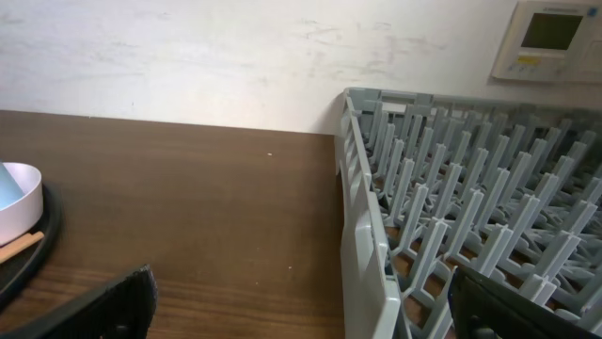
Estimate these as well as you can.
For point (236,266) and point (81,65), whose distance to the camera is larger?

Point (81,65).

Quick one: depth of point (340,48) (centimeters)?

55.0 centimeters.

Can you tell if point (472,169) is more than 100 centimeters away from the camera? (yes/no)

No.

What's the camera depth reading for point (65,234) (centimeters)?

33.9 centimeters.

